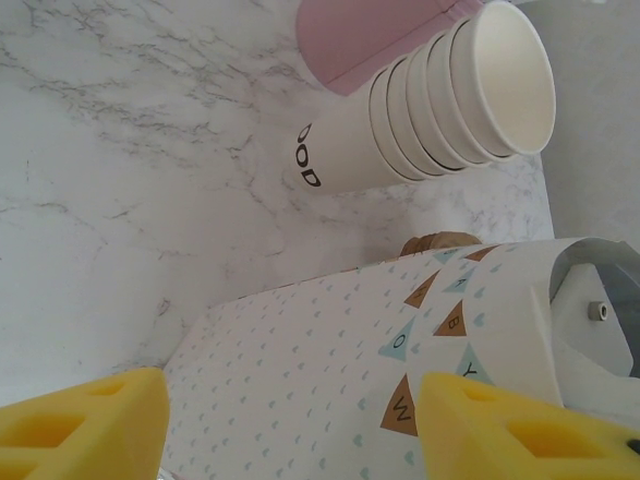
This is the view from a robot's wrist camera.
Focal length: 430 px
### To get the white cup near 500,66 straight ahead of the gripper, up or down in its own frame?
Up.

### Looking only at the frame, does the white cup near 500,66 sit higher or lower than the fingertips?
Higher.

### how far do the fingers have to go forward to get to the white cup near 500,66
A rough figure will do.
7 inches.

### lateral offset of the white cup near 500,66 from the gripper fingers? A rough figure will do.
Right by 4 inches.

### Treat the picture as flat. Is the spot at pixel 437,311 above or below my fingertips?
Above.

